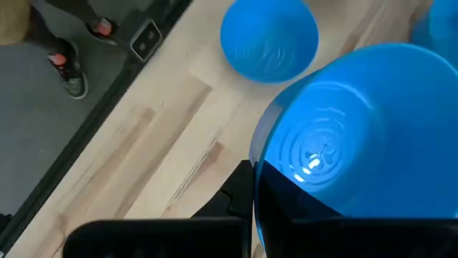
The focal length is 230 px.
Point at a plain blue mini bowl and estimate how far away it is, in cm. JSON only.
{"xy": [269, 29], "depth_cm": 32.2}
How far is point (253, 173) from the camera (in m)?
0.089
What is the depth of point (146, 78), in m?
0.313
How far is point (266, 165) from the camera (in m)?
0.096
